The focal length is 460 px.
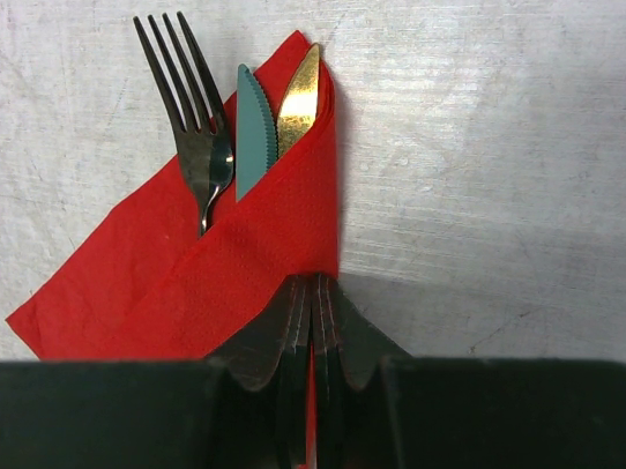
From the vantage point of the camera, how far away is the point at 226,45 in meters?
0.149

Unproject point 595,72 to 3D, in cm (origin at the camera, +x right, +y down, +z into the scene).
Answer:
(7.0, -4.0, 11.0)

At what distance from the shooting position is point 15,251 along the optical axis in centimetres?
21.7

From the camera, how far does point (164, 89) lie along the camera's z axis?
0.502 ft

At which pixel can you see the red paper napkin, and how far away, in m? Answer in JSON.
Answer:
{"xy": [211, 270], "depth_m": 0.162}

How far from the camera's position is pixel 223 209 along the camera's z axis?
159mm

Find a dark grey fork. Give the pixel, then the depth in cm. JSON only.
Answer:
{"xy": [191, 109], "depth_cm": 15.3}

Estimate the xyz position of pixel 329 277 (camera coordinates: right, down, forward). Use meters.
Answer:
(0.005, 0.013, 0.138)

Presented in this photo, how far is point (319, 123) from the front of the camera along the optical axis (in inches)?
5.38

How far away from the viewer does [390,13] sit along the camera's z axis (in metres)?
0.127

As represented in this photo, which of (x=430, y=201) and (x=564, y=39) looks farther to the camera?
(x=430, y=201)

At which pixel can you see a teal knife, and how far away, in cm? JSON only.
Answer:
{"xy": [253, 133], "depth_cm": 14.5}

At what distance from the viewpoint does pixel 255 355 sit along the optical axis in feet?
0.267

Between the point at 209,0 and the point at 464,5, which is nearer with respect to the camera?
the point at 464,5

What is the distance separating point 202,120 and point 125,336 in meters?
0.100

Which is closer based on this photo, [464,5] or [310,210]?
[464,5]

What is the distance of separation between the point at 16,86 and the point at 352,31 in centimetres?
15.4

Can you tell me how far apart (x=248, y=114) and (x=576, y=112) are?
93 mm

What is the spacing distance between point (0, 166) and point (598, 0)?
0.240m

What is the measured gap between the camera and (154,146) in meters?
0.170
